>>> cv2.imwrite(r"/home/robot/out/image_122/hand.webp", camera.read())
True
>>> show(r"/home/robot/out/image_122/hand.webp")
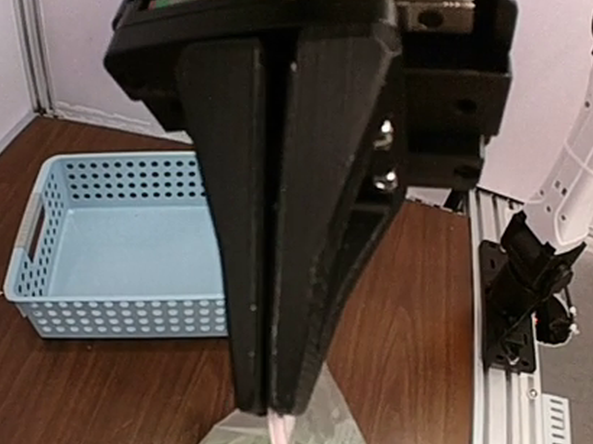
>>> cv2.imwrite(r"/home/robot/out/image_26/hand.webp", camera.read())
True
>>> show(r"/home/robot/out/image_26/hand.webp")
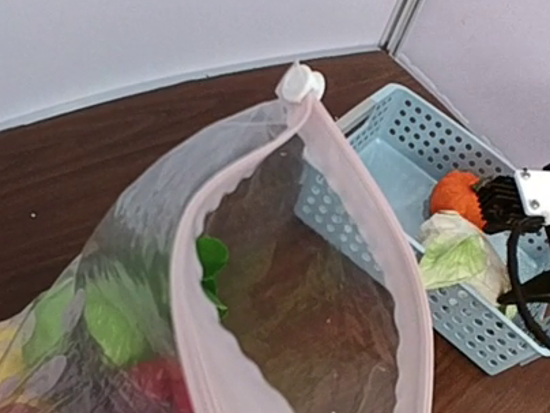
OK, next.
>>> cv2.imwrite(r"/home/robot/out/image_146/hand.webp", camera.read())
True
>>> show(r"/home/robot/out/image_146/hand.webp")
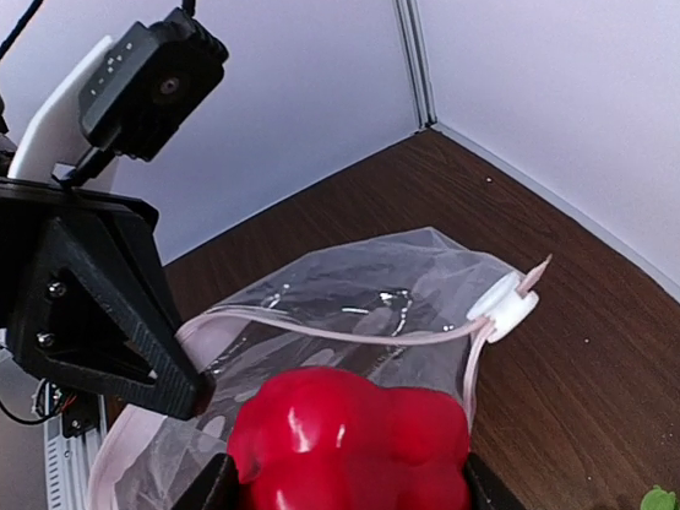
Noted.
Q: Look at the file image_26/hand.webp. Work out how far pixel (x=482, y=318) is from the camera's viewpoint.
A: 36.2 centimetres
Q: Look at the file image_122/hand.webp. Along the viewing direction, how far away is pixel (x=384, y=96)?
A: 9.3 centimetres
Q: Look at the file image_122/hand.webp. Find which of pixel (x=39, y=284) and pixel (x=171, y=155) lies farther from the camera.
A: pixel (x=171, y=155)
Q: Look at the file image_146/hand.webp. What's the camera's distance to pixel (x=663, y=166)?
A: 37.0 centimetres
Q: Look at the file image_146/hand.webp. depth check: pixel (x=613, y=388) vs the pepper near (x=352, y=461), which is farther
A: pixel (x=613, y=388)
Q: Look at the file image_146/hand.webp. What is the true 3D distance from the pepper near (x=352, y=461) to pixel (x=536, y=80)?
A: 57.8 centimetres
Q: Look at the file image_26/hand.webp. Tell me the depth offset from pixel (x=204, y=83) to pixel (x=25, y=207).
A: -17.9 centimetres
